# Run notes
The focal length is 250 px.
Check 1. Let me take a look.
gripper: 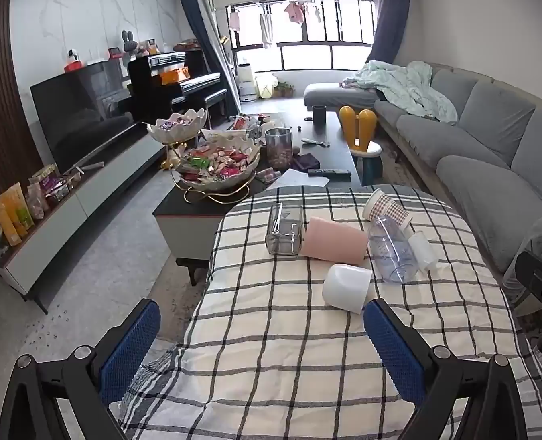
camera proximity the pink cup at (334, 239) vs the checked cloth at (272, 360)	The checked cloth
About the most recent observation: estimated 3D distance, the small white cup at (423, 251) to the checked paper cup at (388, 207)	115 mm
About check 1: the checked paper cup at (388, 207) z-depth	449 mm
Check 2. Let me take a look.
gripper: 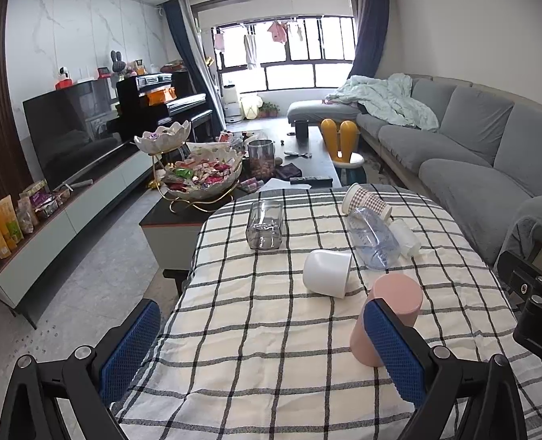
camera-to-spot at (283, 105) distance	4544 mm
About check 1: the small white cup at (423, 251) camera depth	378 mm
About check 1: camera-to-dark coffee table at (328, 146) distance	1090 mm
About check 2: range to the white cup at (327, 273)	325 mm
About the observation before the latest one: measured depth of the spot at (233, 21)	3093 mm
